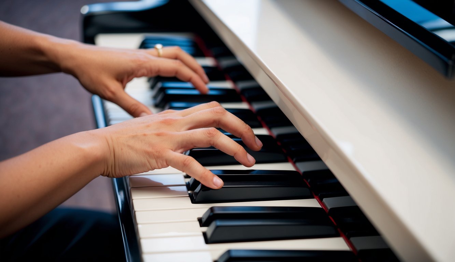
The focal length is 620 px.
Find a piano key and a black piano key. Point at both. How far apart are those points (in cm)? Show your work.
Piano key: pixel (222, 248), depth ≈ 43.5 cm
Black piano key: pixel (267, 229), depth ≈ 44.3 cm
Gap across the image ≈ 3.5 cm
Depth gap = 44.3 - 43.5 = 0.8 cm
Distance = √(gap across the image² + depth gap²) = √(3.5² + 0.8²) = 3.6 cm
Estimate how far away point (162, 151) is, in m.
0.48
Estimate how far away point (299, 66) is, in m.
0.51
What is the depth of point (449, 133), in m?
0.43
